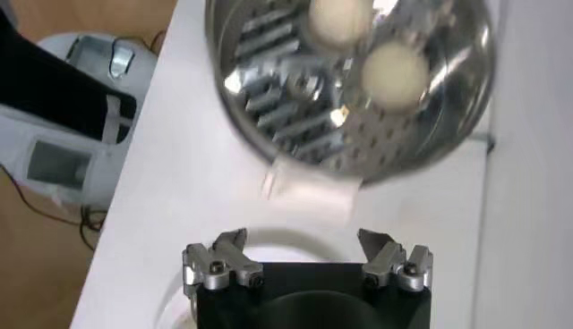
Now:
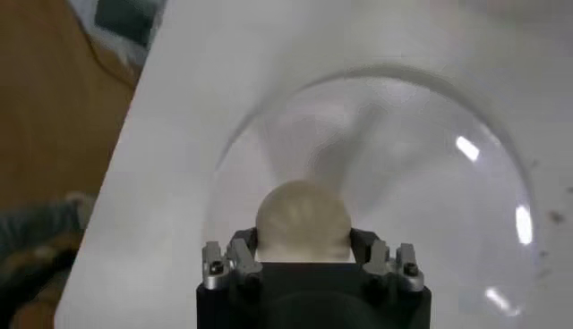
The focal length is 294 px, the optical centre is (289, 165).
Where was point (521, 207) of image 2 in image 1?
hidden
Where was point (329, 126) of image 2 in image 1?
hidden
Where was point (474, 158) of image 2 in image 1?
hidden
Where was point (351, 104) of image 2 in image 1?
hidden
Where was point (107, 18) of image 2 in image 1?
[40, 169]
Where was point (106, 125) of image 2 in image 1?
[35, 263]
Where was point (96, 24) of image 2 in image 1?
[28, 177]
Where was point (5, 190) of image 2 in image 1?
out of view
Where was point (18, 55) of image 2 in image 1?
out of view
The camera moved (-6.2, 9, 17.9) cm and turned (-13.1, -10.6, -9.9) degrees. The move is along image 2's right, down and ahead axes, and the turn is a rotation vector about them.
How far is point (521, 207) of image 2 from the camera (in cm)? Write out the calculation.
Match in image 1: hidden, so can't triangulate
Estimated depth ≈ 27.9 cm
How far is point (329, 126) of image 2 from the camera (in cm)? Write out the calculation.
Match in image 1: hidden, so can't triangulate
Estimated depth ≈ 28.5 cm
